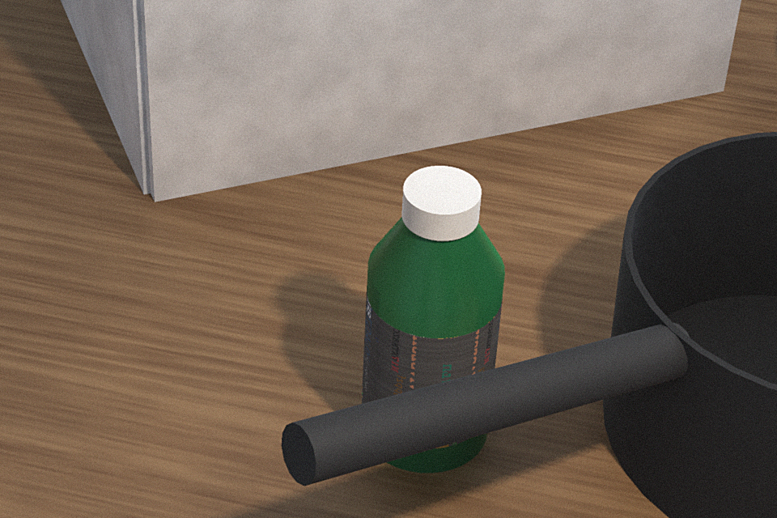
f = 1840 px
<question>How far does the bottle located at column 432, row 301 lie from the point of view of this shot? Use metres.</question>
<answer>0.711</answer>
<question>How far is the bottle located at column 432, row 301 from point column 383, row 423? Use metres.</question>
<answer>0.095</answer>
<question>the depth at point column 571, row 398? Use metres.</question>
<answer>0.672</answer>
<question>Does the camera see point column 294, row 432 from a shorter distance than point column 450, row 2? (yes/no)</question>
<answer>Yes</answer>
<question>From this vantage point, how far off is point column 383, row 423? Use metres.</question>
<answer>0.626</answer>
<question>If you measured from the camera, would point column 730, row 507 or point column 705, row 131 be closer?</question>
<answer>point column 730, row 507</answer>
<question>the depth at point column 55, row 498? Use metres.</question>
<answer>0.752</answer>
